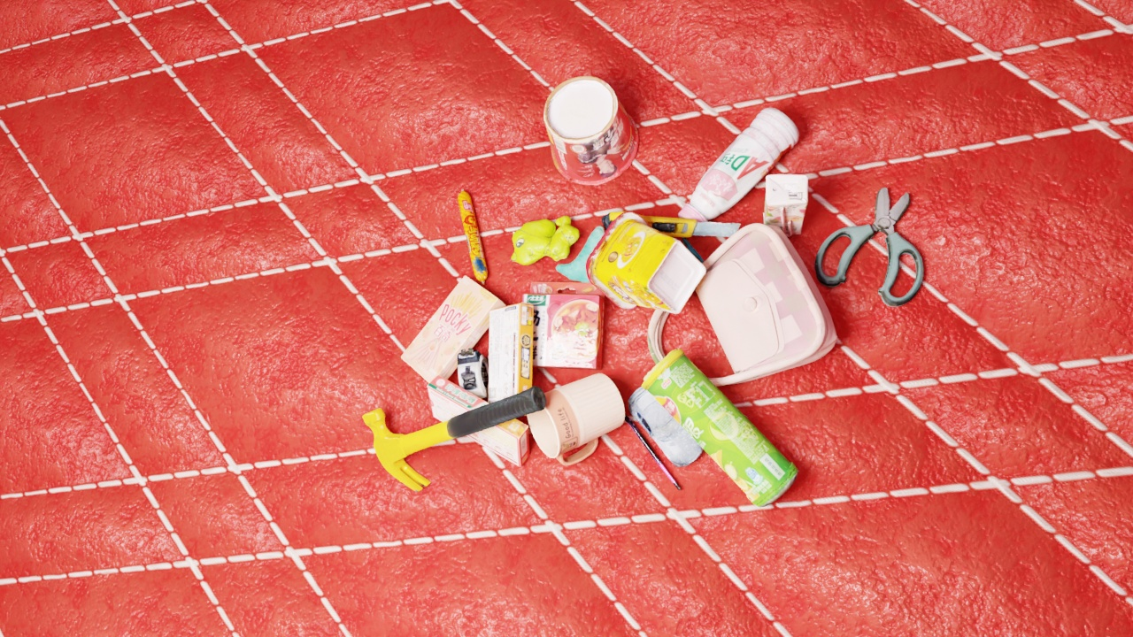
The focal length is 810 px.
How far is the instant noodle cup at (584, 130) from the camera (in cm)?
119.4
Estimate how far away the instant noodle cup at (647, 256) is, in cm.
109.0
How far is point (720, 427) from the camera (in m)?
0.995
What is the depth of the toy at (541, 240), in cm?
120.1
